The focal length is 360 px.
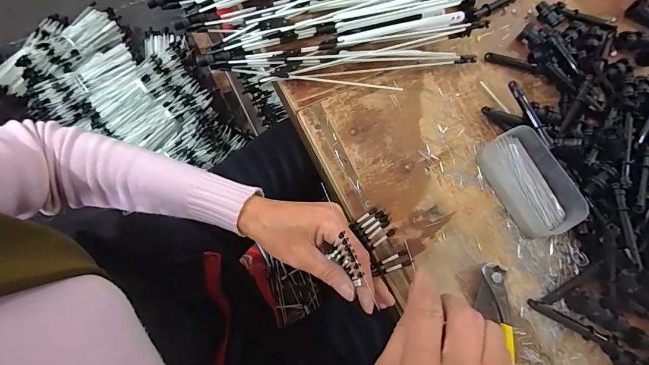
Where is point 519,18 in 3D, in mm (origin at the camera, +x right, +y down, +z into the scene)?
(263, -221, 486)

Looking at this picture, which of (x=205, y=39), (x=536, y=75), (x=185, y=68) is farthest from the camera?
(x=205, y=39)

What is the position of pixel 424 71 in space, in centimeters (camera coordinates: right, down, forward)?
(12.3, -13.8, 44.6)

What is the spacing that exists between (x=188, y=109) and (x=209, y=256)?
0.663 meters

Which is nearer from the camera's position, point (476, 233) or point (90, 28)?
point (476, 233)

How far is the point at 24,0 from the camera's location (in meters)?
1.209

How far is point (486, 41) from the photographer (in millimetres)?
471

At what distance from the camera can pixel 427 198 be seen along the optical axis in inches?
15.91

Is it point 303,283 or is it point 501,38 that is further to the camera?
point 303,283

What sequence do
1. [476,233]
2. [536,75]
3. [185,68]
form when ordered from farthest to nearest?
[185,68] → [536,75] → [476,233]

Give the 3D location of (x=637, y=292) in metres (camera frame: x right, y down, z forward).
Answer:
(0.329, 0.116, 0.377)

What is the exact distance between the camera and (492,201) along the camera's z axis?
16.26 inches

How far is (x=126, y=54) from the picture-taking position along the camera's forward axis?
3.338 ft

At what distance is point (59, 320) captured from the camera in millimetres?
226

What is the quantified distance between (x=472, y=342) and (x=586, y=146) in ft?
1.059

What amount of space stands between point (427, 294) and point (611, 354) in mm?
282

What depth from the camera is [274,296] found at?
3.398 ft

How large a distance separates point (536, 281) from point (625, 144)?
0.178m

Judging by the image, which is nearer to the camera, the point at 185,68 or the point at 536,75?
the point at 536,75

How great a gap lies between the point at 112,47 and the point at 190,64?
0.881 feet

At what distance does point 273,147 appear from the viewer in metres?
0.485

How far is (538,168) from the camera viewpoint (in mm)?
416

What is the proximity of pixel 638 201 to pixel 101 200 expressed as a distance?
1.851 ft
